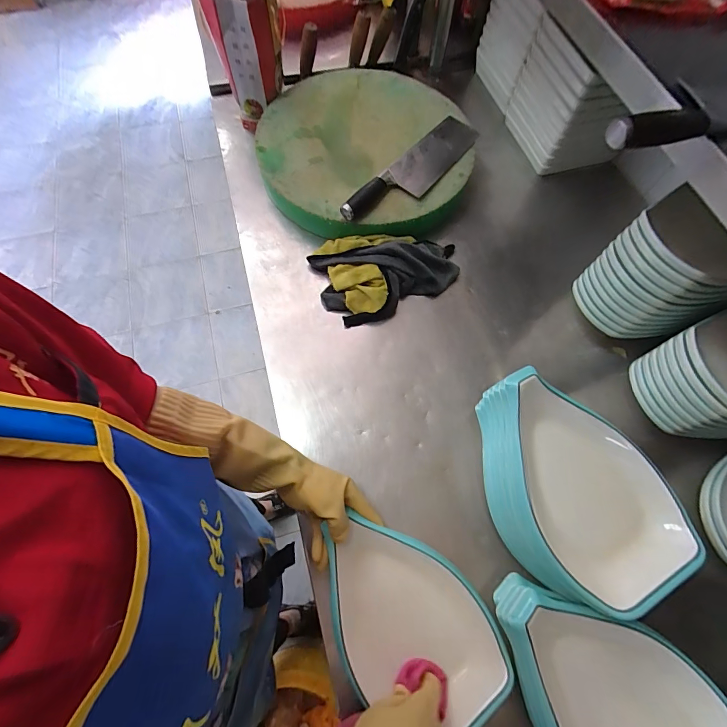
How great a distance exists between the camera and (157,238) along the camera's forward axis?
1.573 m

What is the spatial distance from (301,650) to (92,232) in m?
1.801

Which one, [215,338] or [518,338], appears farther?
[215,338]

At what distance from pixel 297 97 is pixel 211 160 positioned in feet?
3.792

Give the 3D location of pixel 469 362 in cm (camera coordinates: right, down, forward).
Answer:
(17.6, -0.1, 61.0)

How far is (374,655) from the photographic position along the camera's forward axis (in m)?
0.425

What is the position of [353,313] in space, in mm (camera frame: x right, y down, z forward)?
(-17, -84, 614)

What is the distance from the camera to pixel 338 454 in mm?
528

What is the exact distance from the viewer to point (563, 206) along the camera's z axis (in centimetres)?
72.2

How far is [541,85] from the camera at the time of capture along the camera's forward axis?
30.30 inches

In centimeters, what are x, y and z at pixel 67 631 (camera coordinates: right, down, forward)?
(-11.3, 10.3, 14.0)

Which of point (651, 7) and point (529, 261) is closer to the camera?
point (651, 7)

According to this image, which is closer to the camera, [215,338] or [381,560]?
[381,560]

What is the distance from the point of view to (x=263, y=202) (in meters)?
0.696

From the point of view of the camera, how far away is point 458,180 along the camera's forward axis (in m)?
0.679

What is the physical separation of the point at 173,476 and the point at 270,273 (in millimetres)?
461

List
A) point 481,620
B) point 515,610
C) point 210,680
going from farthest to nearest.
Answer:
point 481,620
point 515,610
point 210,680

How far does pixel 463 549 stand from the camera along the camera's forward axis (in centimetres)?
49.8

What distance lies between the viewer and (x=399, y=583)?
468 mm

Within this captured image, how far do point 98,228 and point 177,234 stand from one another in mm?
359

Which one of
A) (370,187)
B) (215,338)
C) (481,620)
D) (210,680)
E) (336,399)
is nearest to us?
(210,680)

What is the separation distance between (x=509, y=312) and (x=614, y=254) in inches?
6.77

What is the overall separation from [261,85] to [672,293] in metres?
0.749
